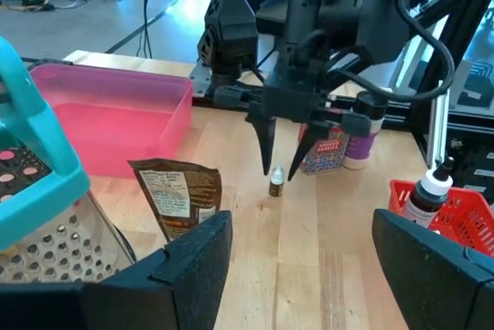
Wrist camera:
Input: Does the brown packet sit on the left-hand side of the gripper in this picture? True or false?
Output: True
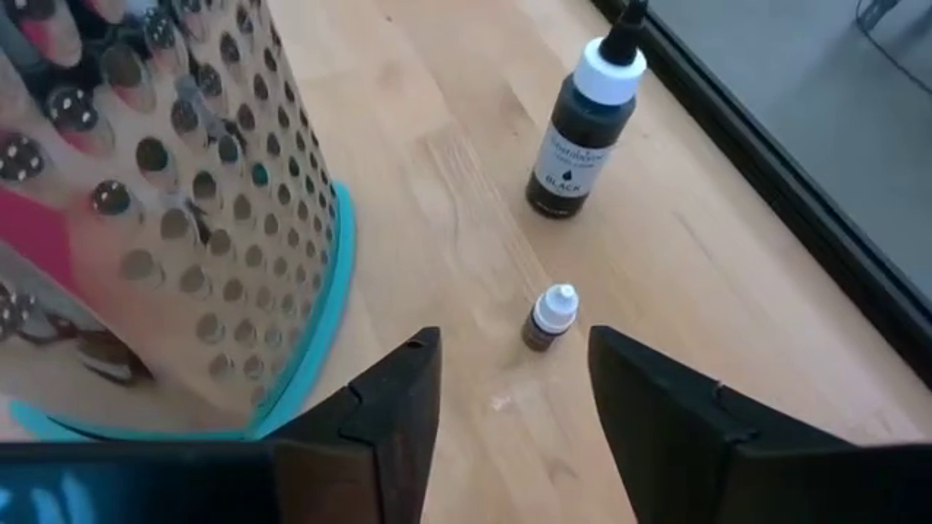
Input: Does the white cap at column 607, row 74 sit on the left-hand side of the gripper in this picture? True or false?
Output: False
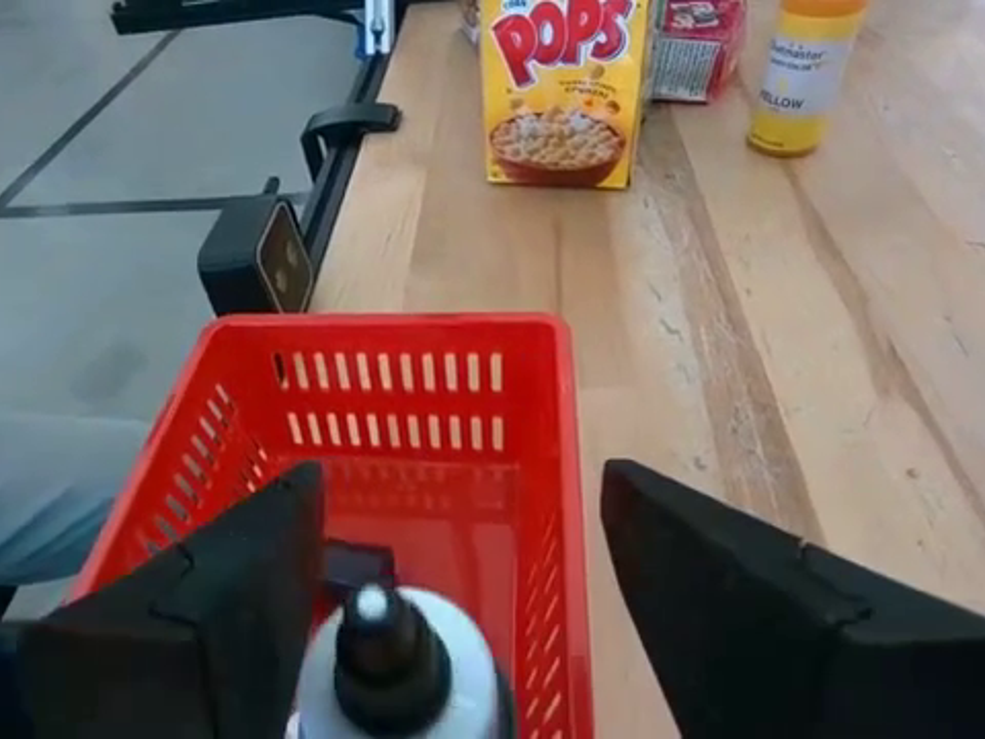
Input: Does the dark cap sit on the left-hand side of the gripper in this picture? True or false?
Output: True
